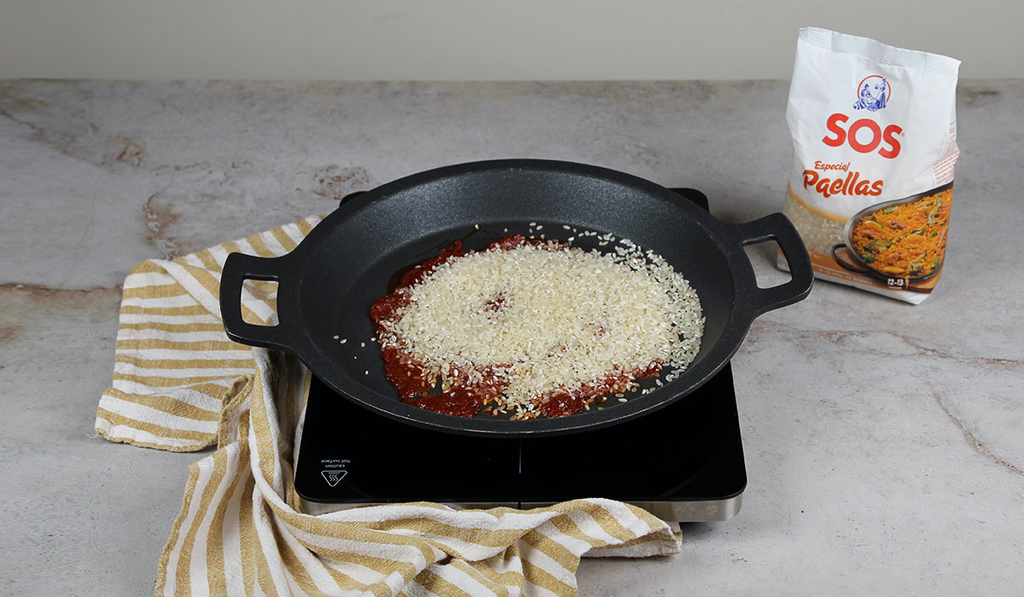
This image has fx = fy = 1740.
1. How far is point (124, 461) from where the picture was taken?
About 122.6 centimetres.
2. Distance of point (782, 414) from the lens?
About 125.1 centimetres.
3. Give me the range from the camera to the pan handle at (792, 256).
About 120.2 centimetres.
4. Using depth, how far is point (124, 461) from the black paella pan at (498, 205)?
About 34.7 centimetres.
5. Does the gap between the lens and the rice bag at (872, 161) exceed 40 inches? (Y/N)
Y.
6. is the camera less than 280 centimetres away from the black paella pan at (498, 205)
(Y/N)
Y.
